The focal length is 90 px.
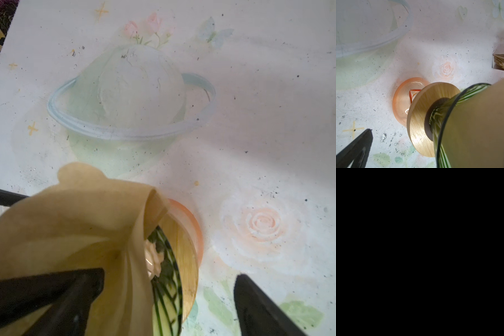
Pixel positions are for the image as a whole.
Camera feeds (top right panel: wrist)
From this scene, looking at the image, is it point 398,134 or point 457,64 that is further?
point 457,64

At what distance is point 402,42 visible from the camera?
7.89 inches

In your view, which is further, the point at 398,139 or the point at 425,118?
the point at 398,139

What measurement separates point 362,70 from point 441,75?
0.600 ft

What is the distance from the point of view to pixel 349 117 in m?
0.174

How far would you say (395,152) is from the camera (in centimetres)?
22.1

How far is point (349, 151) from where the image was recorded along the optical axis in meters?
0.067

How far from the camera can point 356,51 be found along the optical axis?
16.7cm

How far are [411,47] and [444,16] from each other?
12.2 cm

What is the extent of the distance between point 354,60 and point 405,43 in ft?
0.337

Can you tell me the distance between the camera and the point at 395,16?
0.619 ft

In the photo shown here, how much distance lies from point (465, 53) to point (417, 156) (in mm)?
299

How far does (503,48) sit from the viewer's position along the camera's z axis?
1.209 ft

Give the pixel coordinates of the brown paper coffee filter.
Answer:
[491, 116]

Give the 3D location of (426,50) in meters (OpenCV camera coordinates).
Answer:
(0.014, -0.076, 0.226)

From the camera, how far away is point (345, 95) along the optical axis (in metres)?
0.168

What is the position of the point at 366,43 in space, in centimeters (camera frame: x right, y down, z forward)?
(-9.9, -7.0, 17.3)

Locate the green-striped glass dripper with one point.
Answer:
(439, 123)

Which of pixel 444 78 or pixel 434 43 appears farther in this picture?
pixel 444 78
